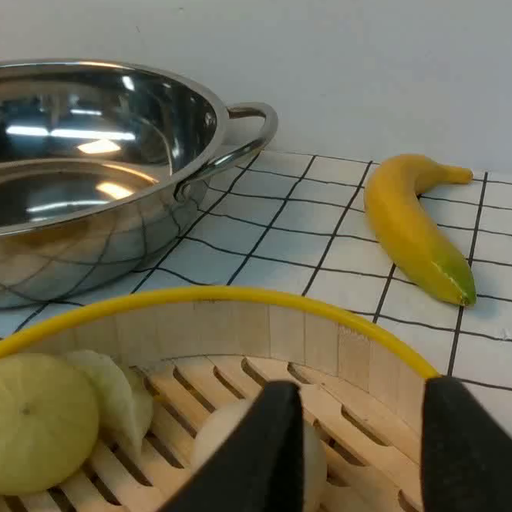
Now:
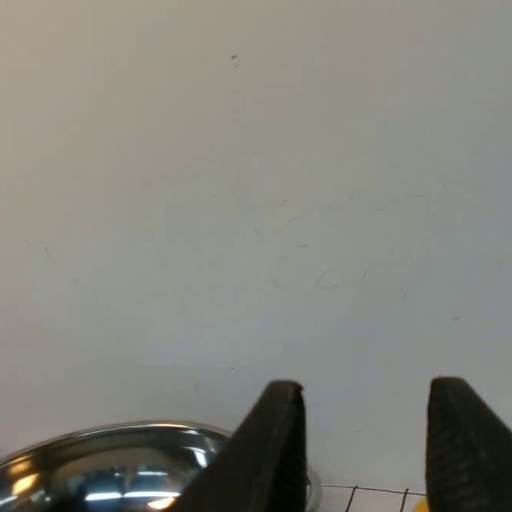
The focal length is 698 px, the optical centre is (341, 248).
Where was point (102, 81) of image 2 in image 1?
out of view
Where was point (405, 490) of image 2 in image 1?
[368, 162]
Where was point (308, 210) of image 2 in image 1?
out of view
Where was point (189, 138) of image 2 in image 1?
out of view
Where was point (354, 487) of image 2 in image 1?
[314, 155]
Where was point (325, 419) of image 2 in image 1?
[285, 74]
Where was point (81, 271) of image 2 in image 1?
out of view
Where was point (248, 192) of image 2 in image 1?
out of view
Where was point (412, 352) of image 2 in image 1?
out of view
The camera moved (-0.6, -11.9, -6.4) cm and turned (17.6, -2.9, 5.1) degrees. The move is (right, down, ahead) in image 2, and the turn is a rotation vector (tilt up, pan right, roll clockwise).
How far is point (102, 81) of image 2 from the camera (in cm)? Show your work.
Same point in image 1: out of view, so can't triangulate
Depth by eye ≈ 59.8 cm
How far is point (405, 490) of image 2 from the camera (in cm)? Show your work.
Same point in image 1: (368, 162)
Lens distortion: small
Without the rotation = (368, 162) rotated by (-17.6, 2.9, -5.1) degrees = (406, 374)
Disparity in y = 374 − 490 = -116 px
Pixels from centre = 374 − 248 = 126 px
Depth = (focal length × move down − pixels from centre × move ahead) / disparity = (698 × (-11.9) − 126 × (-6.4)) / (-116) = (-8306.2 − (-806.4)) / (-116) = -7499.8 / (-116) = 64.7 cm
